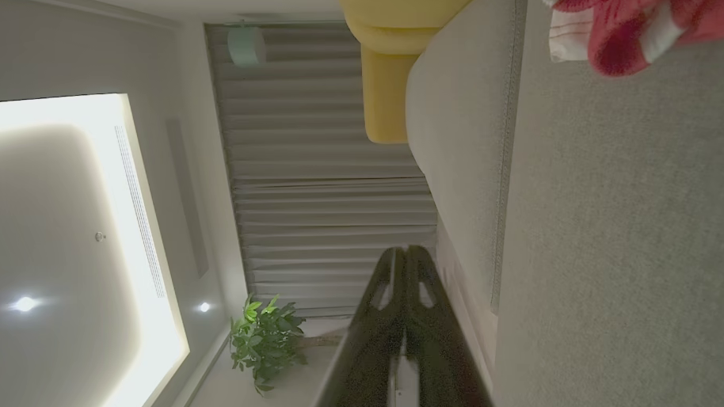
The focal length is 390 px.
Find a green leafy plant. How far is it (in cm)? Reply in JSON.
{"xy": [264, 332], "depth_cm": 342.3}
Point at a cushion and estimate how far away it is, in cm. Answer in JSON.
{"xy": [466, 72], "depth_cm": 66.9}
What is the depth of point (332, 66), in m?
3.464
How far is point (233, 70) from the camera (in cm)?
345.9
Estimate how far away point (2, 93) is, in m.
1.844
